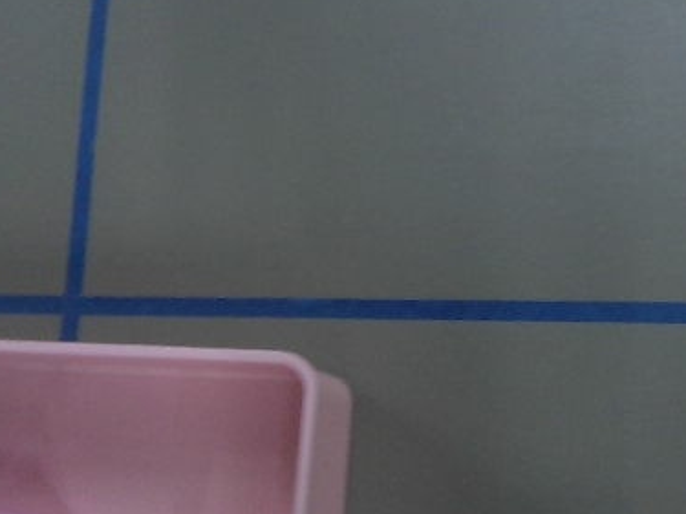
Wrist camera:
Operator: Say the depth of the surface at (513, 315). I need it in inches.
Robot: 15.9 inches.
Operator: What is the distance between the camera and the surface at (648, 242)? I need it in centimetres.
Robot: 39.3 centimetres.
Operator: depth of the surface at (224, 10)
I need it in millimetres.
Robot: 462 millimetres.
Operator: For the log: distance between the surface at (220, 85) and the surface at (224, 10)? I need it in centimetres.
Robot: 4.2 centimetres.
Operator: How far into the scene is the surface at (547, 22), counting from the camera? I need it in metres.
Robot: 0.418 metres.
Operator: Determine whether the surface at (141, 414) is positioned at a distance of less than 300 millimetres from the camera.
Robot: No.
